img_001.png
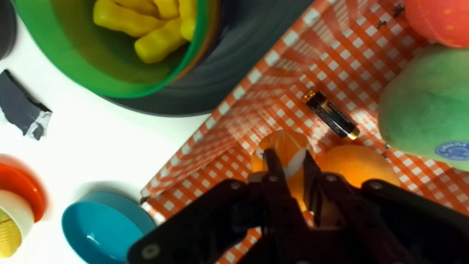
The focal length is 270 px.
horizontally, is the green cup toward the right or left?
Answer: left
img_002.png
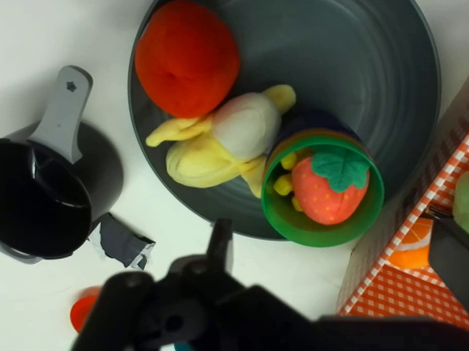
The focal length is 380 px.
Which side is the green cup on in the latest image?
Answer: right
